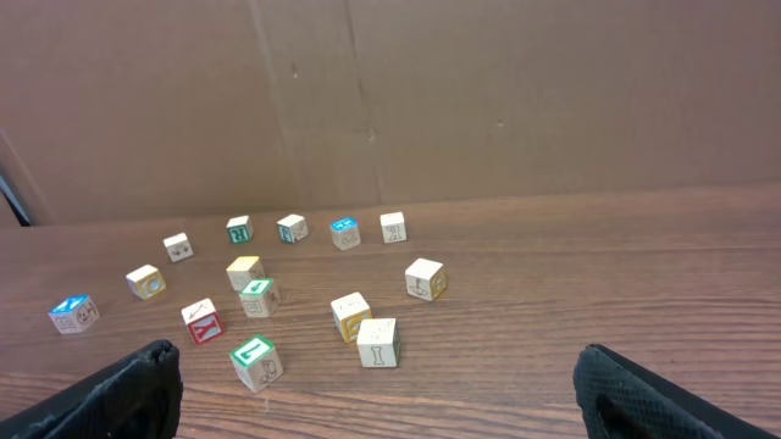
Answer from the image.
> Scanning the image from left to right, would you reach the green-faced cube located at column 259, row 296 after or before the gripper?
before
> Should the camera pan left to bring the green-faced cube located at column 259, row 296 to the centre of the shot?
yes
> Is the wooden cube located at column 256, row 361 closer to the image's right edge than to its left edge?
no
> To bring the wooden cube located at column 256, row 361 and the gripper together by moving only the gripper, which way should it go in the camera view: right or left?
left
